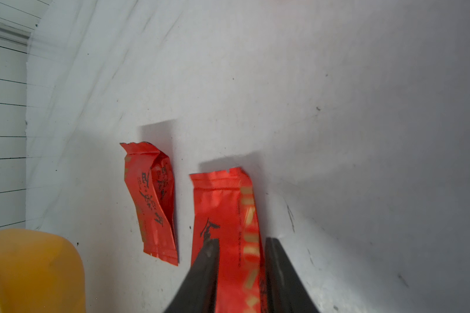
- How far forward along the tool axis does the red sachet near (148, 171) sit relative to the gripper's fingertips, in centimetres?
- approximately 6.8 centimetres
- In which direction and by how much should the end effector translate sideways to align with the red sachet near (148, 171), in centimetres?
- left: 7.8 centimetres
